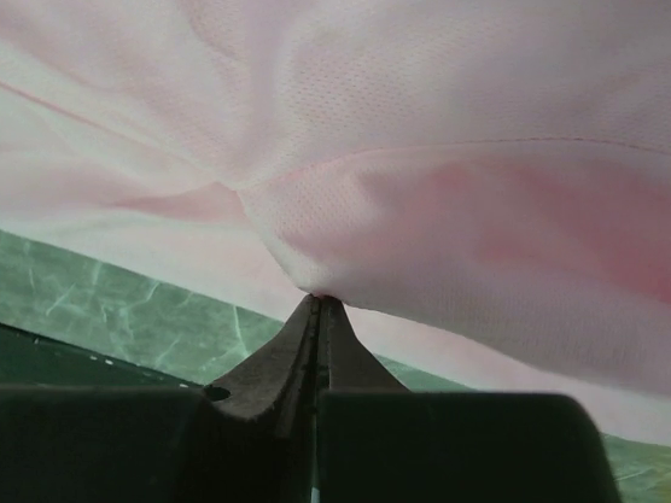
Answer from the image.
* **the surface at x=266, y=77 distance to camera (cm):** 14
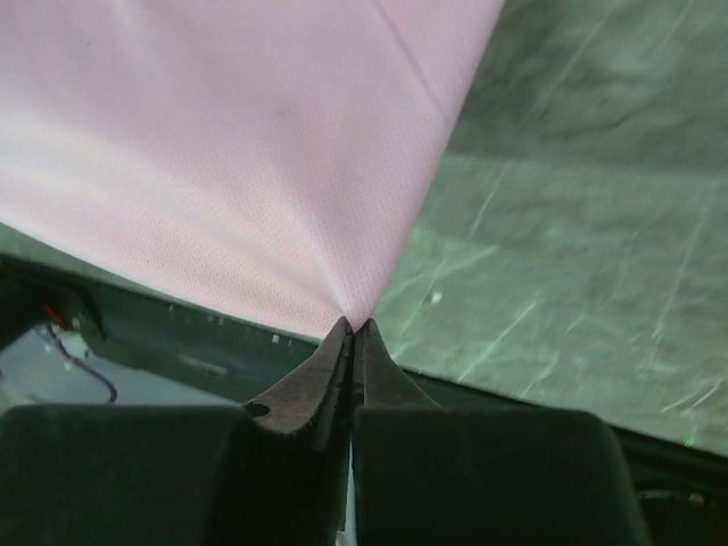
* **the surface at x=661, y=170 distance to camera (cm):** 18
